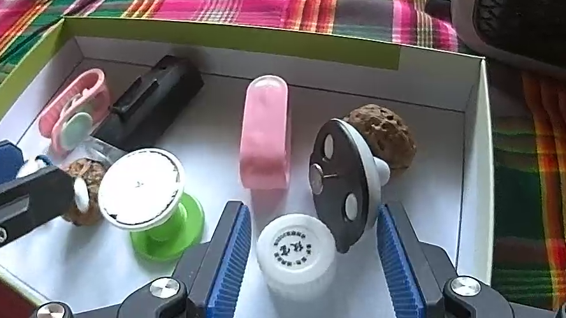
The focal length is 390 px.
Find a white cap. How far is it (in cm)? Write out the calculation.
Location: (297, 254)
Edges: (261, 271), (334, 243)
Size in the image = sqrt((334 - 261)^2 + (271 - 243)^2) = 78 px
Physical size ≈ 2.6 cm
Depth = focal length * physical size / size in the image = 390 * 2.6 / 78 = 13.0 cm
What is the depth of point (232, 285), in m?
0.090
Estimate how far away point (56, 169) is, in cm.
11.8
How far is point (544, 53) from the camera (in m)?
0.178
